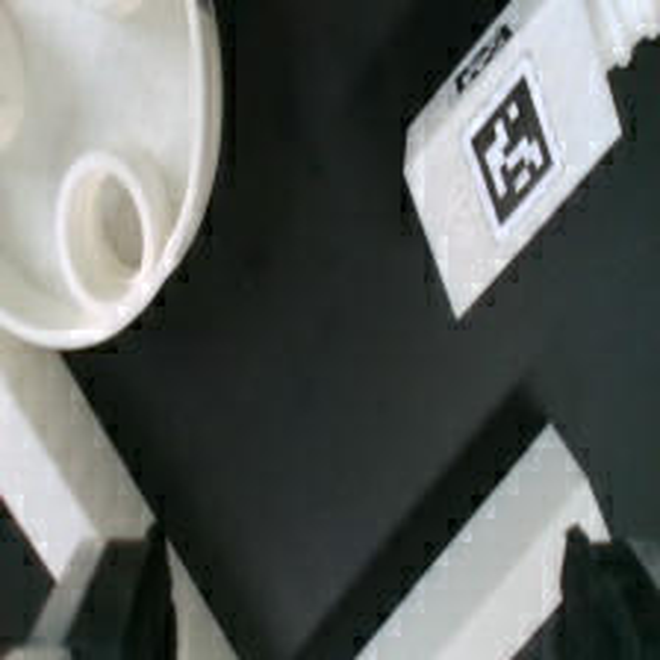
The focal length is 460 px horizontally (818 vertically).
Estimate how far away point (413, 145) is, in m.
0.16
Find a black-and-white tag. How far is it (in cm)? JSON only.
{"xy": [511, 148], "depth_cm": 15.3}
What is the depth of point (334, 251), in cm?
19.1
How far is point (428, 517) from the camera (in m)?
0.21
